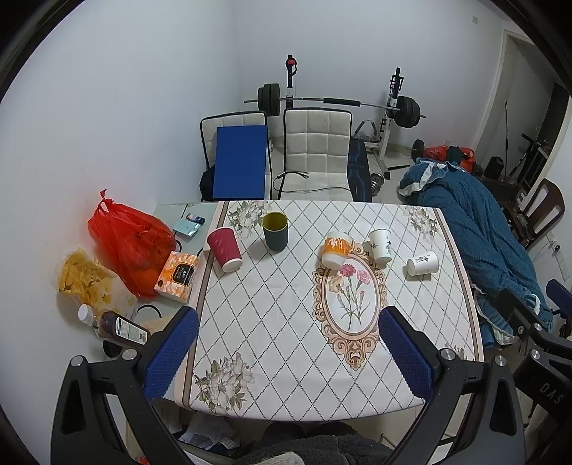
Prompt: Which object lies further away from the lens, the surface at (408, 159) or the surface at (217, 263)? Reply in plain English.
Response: It would be the surface at (408, 159).

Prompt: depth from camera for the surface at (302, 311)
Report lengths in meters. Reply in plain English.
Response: It's 0.54m away.

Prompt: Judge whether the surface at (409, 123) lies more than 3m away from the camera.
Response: no

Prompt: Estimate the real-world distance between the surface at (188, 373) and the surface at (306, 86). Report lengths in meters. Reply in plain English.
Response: About 2.29m, straight-line.

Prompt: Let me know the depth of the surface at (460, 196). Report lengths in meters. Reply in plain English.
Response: I'd estimate 1.28m.

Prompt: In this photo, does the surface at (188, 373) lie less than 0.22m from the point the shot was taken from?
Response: no

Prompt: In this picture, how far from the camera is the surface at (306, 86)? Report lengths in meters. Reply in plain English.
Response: The depth is 1.72m.

